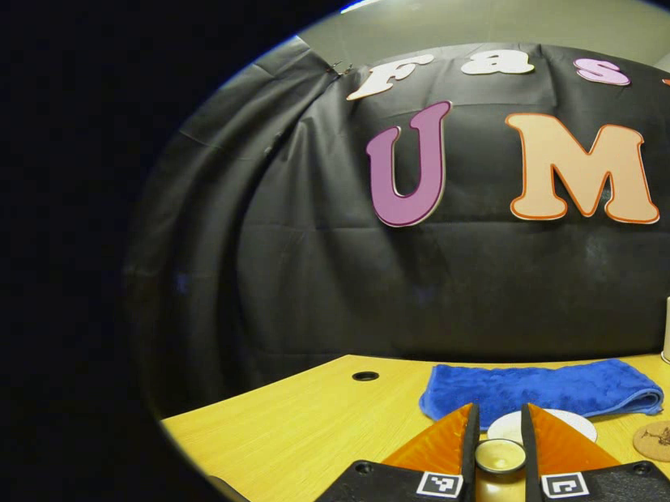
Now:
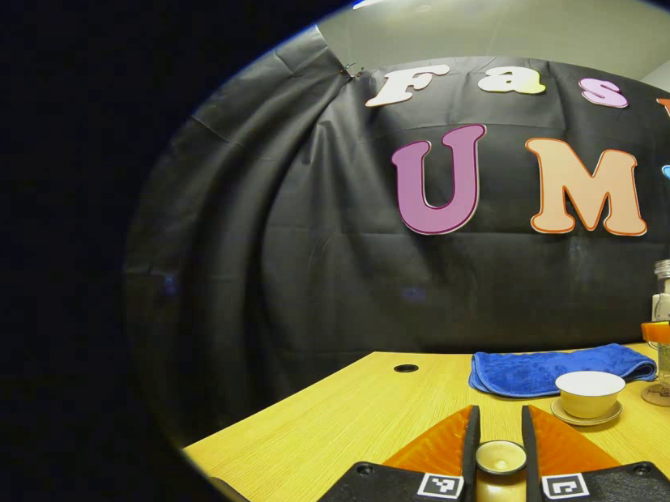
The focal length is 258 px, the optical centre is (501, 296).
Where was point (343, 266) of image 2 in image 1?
[315, 264]
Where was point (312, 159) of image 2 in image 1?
[290, 156]
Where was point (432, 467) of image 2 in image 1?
on the gripper
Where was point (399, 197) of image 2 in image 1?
[372, 188]
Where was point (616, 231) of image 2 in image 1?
[620, 217]
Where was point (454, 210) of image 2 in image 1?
[421, 197]
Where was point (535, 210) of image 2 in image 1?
[517, 192]
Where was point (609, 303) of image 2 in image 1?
[613, 304]
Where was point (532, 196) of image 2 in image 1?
[514, 177]
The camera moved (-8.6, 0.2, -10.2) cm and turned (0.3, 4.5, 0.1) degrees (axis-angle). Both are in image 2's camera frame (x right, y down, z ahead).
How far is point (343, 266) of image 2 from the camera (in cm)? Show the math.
In image 1: (315, 264)
Lens distortion: too large to triangulate
Depth ≈ 58.4 cm
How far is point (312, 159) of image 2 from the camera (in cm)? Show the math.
In image 1: (290, 156)
Lens distortion: too large to triangulate
Depth ≈ 52.1 cm
